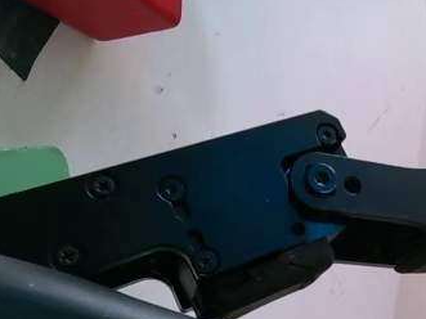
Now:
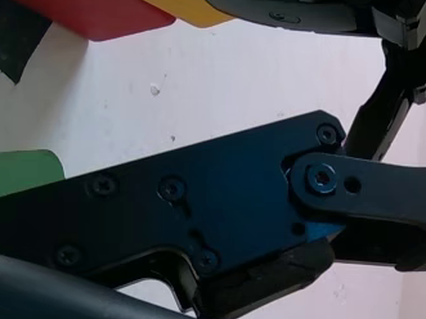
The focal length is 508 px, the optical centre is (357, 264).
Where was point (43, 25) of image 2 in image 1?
[51, 24]
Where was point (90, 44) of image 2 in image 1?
[96, 43]
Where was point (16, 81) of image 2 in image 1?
[24, 78]
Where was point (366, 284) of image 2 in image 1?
[363, 284]
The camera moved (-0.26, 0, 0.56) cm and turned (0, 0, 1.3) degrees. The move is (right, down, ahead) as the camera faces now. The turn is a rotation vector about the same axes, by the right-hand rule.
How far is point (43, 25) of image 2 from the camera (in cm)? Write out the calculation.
Match in image 1: (51, 24)
Lens distortion: too large to triangulate
Depth by eye ≈ 19.9 cm
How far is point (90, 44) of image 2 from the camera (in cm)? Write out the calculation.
Match in image 1: (96, 43)
Lens distortion: small
Corrected for the turn = (96, 43) rotated by (0, 0, -1.3) degrees = (91, 49)
Shift in y = 49 − 44 = 5 px, too small to triangulate
Depth by eye ≈ 22.1 cm
